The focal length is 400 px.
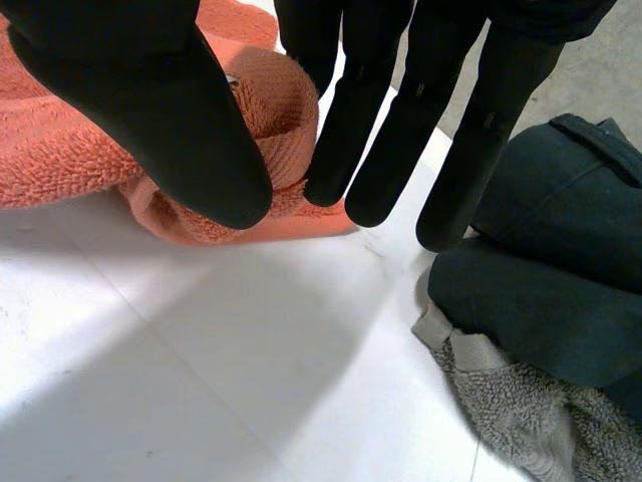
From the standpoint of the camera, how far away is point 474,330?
0.726 ft

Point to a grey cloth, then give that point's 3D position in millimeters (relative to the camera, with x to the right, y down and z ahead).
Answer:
(521,422), at (105, 95, 202)

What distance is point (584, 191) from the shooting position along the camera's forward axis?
0.611ft

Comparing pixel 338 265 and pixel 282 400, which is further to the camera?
pixel 338 265

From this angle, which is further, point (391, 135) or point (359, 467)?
point (359, 467)

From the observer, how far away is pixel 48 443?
0.13 meters

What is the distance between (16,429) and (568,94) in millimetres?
646

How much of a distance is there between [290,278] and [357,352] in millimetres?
54

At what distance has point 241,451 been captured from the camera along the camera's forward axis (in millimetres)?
154

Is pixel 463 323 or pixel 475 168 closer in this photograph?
pixel 475 168

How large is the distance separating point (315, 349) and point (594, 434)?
0.510 feet

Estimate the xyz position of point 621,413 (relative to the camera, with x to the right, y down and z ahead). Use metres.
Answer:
(0.155, 0.090, 0.200)

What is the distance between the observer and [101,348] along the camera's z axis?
0.15 metres

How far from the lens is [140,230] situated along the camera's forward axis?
18.1 cm

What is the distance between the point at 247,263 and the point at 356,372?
79 millimetres

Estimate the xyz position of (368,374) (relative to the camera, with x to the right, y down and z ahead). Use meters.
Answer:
(0.027, 0.071, 0.206)

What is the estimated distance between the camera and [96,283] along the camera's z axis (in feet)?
0.52

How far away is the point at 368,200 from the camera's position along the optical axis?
0.13m
